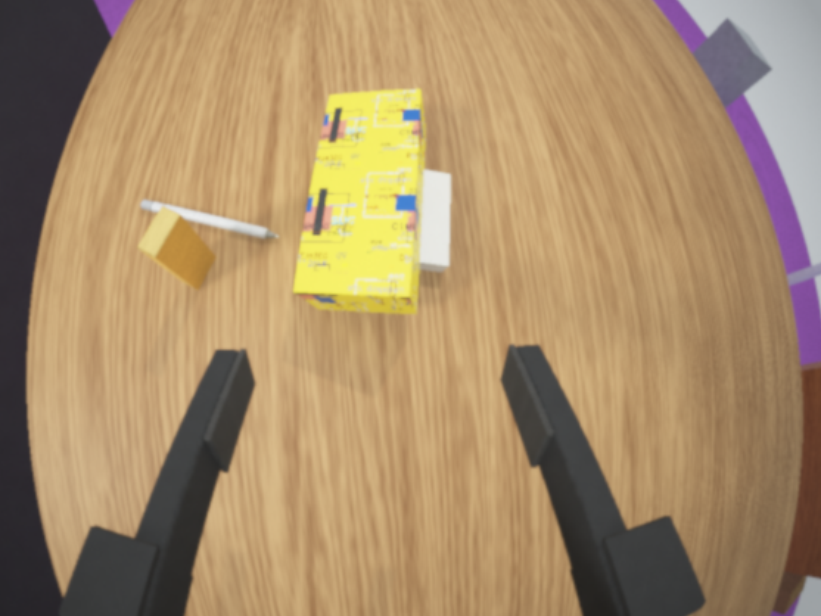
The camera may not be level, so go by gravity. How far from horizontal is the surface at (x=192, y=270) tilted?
90°.

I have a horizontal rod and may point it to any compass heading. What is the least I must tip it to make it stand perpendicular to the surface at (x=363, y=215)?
73°.

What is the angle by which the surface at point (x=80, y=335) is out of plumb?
90°.

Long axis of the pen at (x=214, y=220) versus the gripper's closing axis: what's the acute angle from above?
14°.

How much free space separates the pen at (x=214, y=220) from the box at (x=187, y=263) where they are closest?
0.020 meters.

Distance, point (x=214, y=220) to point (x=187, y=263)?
0.055 meters.

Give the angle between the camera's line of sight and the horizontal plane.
74°.

